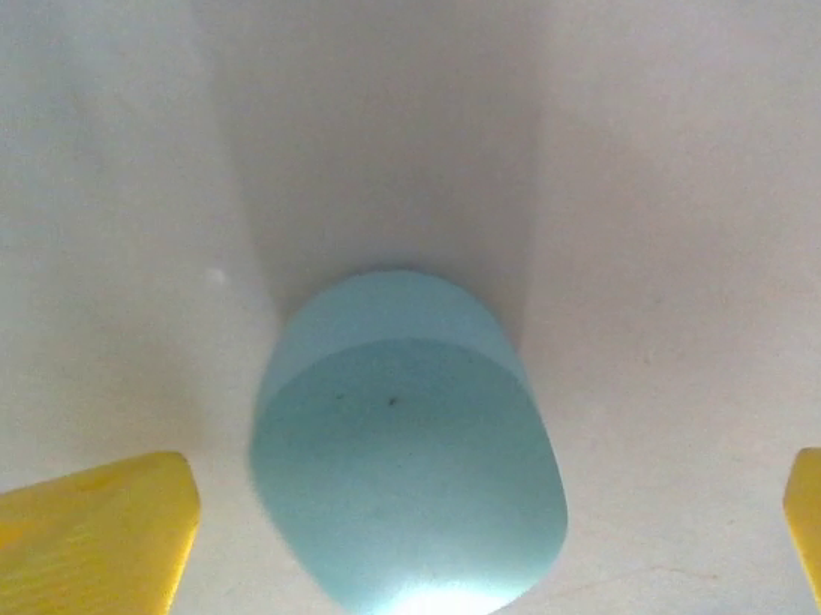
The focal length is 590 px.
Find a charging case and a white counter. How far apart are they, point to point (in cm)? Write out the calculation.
Charging case: pixel (404, 456), depth ~ 7.9 cm
White counter: pixel (719, 126), depth ~ 9.4 cm
Difference in the image plane ~ 6.8 cm
Depth difference = 9.4 - 7.9 = 1.5 cm
Distance = sqrt(difference in the image plane**2 + depth difference**2) = sqrt(6.8**2 + 1.5**2) = 7.0 cm
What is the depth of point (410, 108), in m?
0.083
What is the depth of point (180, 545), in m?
0.086
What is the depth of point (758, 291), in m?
0.111
